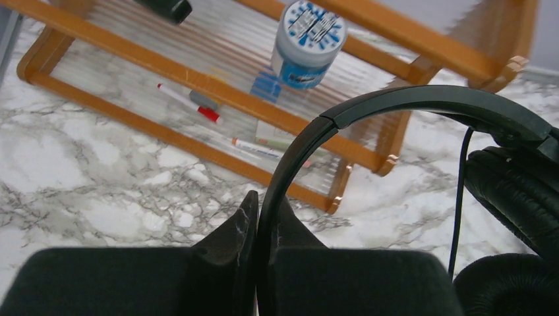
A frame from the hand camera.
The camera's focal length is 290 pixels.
pixel column 474, row 301–the headband at column 422, row 99 distance (centimeters): 12.2
depth at pixel column 335, row 184 (centimeters): 45.0
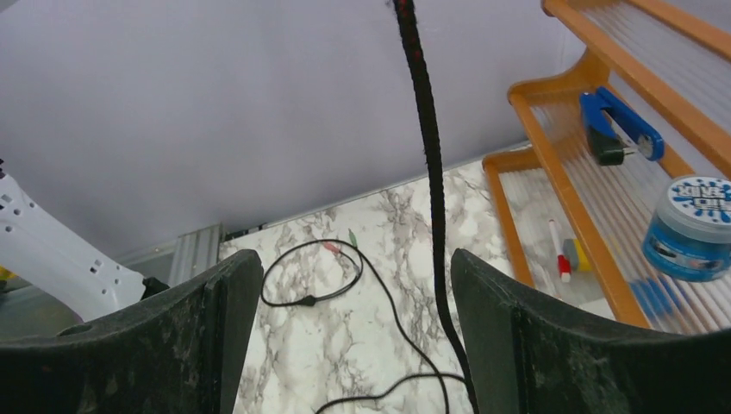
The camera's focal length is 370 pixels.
pixel column 115, row 80–pixel column 89, row 266 distance (centimeters): 30.6
depth at pixel column 434, row 350 (centimeters): 48.6
